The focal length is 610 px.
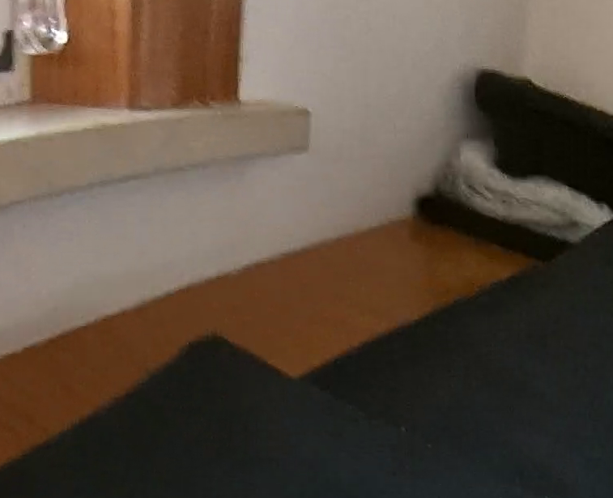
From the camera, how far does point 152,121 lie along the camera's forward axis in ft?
0.898

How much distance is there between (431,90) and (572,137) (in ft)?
0.497

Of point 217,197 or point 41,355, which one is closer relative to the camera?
point 41,355

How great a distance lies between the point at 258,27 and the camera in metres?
0.377

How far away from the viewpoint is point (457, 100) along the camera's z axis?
2.058ft

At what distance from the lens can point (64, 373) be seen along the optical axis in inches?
10.65

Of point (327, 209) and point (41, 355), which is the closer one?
point (41, 355)

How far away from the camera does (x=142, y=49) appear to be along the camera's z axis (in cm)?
29.4

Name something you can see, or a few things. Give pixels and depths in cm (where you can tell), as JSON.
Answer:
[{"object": "wooden table", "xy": [84, 389], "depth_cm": 26.0}, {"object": "black box", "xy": [553, 146], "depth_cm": 58.3}, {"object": "black garment", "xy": [391, 470]}]

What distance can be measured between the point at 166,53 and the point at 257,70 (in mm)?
93

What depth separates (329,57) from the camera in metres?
0.442

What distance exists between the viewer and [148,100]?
303 mm

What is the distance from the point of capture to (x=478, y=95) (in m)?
0.621

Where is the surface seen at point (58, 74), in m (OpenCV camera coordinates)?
(-0.140, -0.108, 0.324)

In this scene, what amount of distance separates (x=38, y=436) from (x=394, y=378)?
0.162 meters

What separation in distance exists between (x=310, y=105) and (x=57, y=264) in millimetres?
224

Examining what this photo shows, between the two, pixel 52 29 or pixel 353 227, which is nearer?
pixel 52 29

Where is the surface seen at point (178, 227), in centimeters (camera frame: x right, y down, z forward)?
(-7.6, -1.4, 35.9)
